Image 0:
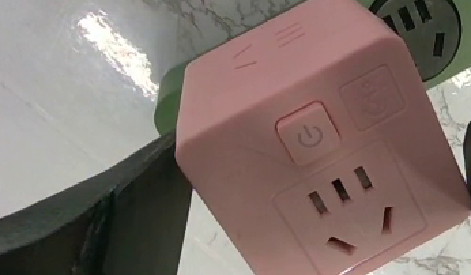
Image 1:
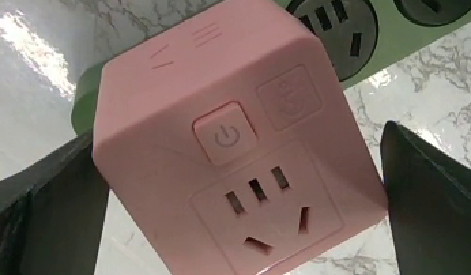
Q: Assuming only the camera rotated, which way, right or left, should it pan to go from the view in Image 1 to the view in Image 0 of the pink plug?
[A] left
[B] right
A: A
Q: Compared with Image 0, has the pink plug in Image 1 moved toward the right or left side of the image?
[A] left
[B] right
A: A
